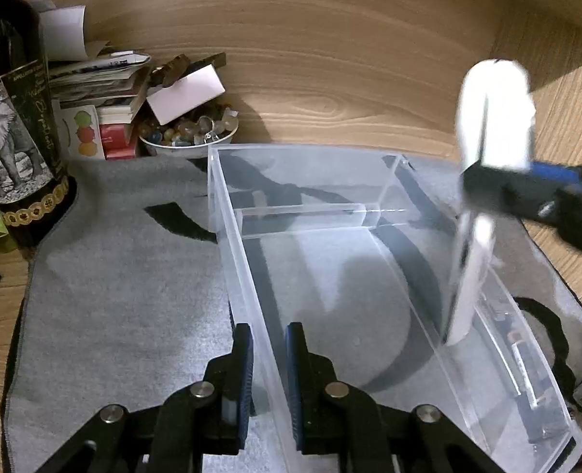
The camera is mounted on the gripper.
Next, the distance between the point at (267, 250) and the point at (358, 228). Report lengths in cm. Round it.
My estimate is 9cm.
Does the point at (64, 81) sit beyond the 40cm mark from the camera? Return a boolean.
false
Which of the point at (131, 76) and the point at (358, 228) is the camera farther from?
Probably the point at (358, 228).
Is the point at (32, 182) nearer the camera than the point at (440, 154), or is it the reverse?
The point at (32, 182) is the nearer one.
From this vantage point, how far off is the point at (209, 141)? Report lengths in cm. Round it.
Depth: 27cm.
